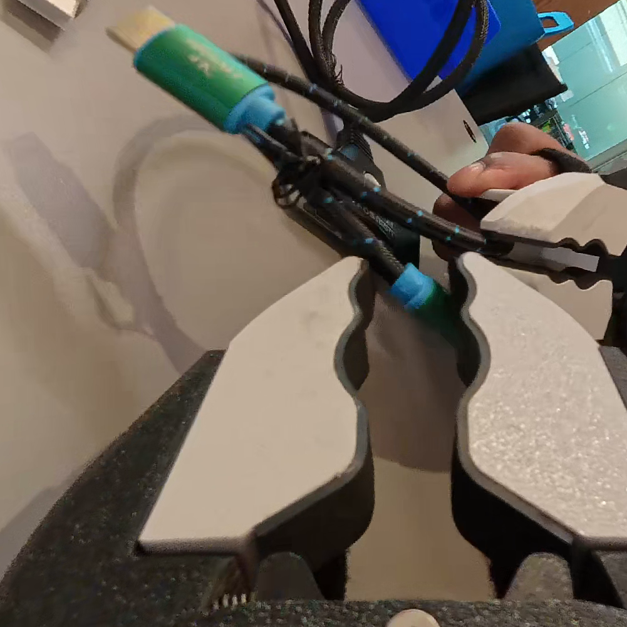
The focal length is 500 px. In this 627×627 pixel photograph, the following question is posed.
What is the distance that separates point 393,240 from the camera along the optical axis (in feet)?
0.837

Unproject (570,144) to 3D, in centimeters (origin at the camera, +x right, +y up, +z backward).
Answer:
(226.7, 150.2, -402.6)

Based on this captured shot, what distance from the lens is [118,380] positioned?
141 mm

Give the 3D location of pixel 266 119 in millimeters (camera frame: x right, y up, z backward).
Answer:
(-10, 46, -121)

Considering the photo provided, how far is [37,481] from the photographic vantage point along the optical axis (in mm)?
119

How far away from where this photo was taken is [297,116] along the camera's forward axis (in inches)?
10.93

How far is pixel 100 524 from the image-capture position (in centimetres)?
7.2

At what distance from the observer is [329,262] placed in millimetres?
241

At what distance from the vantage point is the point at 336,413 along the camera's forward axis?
8.2 centimetres

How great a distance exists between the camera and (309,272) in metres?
0.225

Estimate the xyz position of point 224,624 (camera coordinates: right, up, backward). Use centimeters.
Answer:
(-0.8, -3.1, -5.5)

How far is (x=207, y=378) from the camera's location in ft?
0.306
